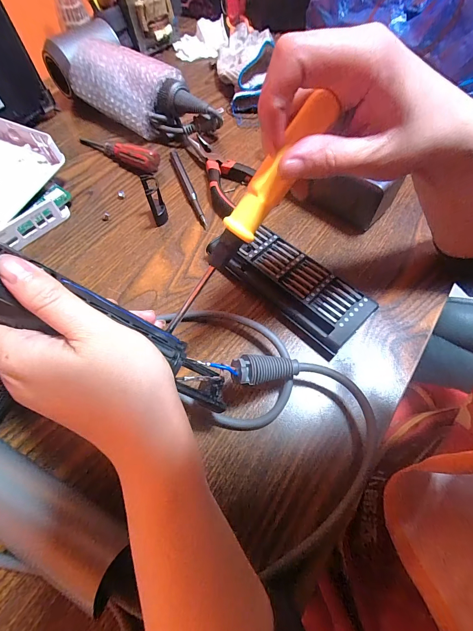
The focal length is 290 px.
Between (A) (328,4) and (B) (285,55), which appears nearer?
(B) (285,55)

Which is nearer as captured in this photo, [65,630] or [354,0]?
[65,630]

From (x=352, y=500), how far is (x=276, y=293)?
0.526 feet

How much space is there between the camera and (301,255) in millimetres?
281

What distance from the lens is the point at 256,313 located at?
266 millimetres

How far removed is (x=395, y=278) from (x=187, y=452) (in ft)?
0.817

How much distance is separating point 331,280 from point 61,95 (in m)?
0.501

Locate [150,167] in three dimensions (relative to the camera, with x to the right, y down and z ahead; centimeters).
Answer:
(-10.5, -18.1, 35.8)

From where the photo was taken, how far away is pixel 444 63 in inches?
11.68

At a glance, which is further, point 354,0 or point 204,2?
point 204,2

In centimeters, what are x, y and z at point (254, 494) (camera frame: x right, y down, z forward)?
(1.2, 11.9, 19.6)

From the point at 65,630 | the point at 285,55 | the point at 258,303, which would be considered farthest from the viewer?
the point at 258,303

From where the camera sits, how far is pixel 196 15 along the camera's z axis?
1.819 feet

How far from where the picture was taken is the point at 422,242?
300 mm

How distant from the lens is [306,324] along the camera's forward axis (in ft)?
0.811

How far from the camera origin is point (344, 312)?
247 millimetres

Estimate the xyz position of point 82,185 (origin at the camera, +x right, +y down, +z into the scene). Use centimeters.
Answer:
(-18.9, -15.9, 35.7)

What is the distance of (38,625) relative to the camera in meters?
0.165

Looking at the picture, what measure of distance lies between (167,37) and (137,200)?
39.6 cm

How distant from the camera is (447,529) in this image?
8.09 inches

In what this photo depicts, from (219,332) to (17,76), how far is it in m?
0.431

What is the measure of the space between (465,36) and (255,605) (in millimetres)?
480

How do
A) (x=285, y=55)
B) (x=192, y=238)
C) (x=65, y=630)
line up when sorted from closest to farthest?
1. (x=285, y=55)
2. (x=65, y=630)
3. (x=192, y=238)
